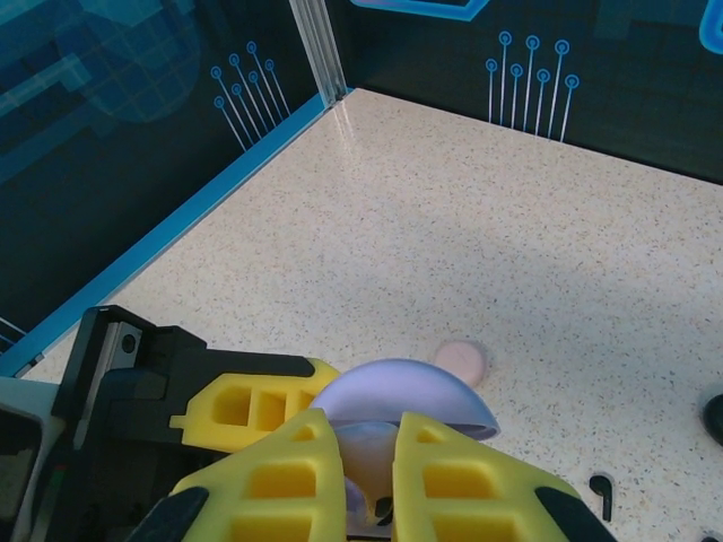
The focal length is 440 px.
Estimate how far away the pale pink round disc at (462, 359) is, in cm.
42.2
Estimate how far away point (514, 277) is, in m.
0.489
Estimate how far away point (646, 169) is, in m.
0.539
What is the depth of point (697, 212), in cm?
48.7
